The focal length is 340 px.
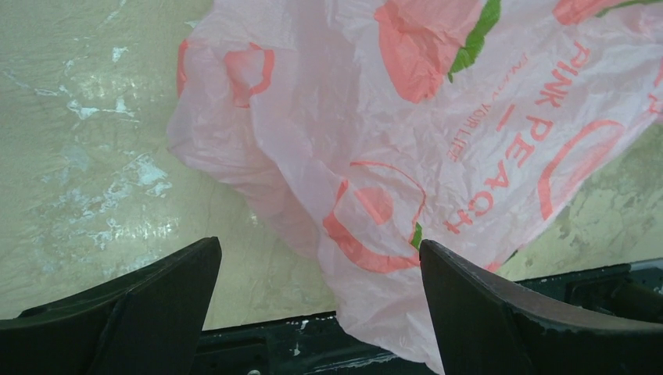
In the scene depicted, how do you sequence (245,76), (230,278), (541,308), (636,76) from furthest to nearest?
(230,278)
(636,76)
(245,76)
(541,308)

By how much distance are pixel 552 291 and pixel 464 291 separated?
17.73 inches

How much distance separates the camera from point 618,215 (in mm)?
465

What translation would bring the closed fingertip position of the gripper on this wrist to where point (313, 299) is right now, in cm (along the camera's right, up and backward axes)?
(-1.6, -8.6, -19.0)

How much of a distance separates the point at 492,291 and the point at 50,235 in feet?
1.004

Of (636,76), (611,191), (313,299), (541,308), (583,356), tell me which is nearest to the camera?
(583,356)

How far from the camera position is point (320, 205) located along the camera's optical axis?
0.632 feet

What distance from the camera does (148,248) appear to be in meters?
0.276

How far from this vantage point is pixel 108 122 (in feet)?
0.809

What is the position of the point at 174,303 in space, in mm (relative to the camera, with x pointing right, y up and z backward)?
(-51, -35, -105)

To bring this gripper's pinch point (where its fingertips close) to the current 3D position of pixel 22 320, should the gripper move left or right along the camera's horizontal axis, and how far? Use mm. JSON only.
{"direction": "left", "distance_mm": 50}

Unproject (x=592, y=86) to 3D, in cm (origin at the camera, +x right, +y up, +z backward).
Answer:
(16.7, 6.8, -21.6)

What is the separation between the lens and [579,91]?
0.707ft

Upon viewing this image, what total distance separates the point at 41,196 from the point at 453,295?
0.291m

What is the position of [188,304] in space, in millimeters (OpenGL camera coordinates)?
(-51, -39, -114)

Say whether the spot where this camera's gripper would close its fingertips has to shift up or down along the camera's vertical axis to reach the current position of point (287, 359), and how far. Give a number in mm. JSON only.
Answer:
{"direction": "down", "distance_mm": 148}

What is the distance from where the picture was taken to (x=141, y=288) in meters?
0.087

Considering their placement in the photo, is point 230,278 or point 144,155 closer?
point 144,155

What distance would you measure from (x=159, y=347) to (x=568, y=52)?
26.8 cm

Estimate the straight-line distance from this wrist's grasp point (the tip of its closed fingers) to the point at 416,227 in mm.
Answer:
76

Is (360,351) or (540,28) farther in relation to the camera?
(360,351)

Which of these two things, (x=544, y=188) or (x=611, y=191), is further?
(x=611, y=191)

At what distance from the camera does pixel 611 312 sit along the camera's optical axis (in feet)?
1.538

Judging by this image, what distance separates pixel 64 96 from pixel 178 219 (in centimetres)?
11.7

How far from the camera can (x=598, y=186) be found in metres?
0.438

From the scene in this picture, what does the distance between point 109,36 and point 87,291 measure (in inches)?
8.81

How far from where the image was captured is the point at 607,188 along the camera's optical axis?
445 mm
